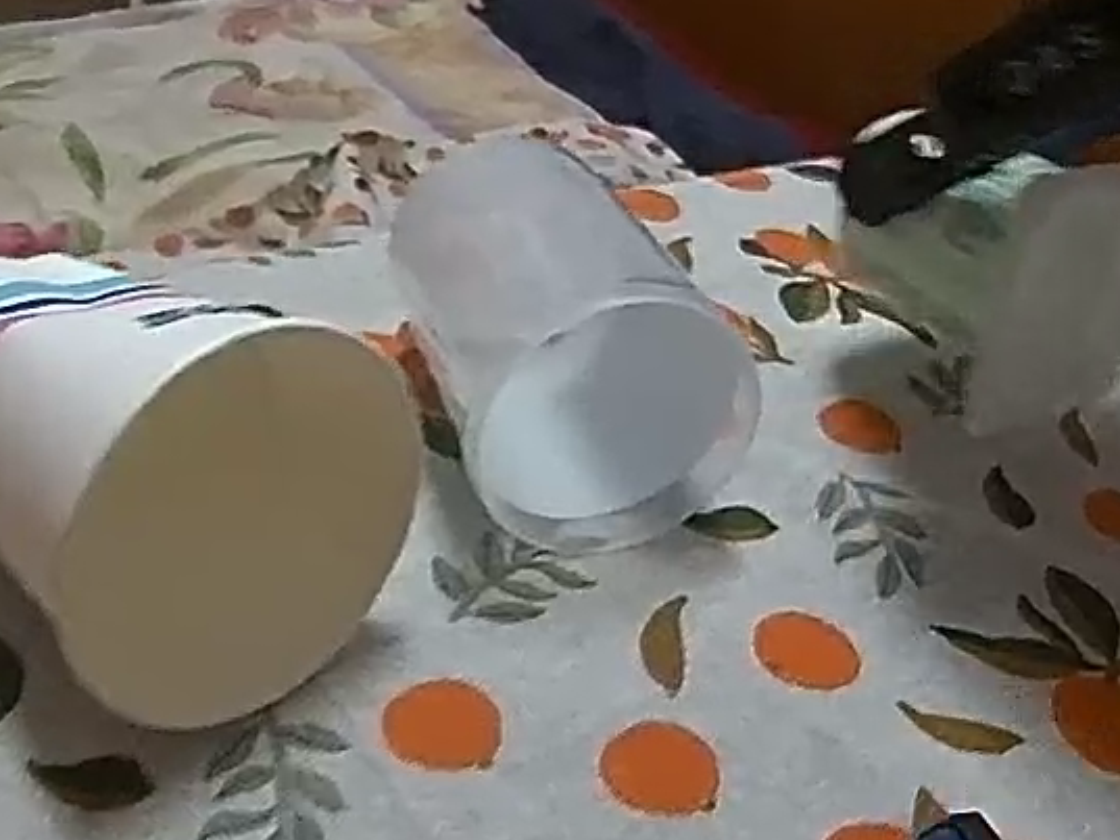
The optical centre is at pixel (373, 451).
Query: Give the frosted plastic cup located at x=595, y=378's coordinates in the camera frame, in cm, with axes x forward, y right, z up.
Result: (24.4, 4.1, 1.8)
